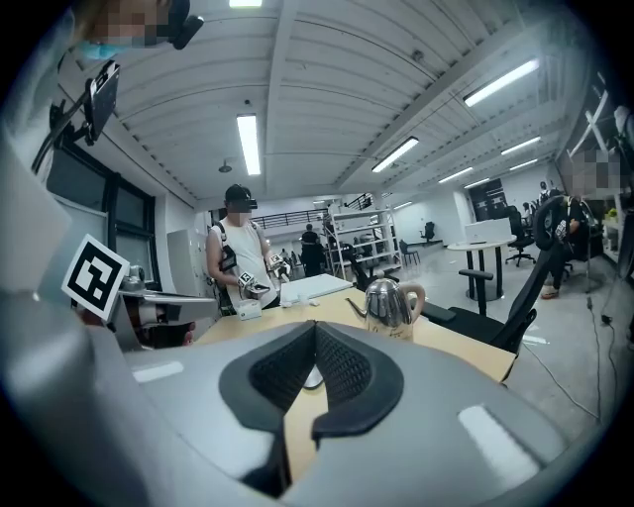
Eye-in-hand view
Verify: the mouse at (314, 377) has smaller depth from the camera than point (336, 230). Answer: yes
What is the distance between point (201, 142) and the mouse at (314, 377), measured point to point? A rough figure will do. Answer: ~2.8 m
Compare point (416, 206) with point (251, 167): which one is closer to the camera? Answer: point (251, 167)
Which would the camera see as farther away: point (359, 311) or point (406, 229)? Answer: point (406, 229)
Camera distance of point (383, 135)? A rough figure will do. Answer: ~2.1 m
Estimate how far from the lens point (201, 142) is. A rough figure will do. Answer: ~1.5 m
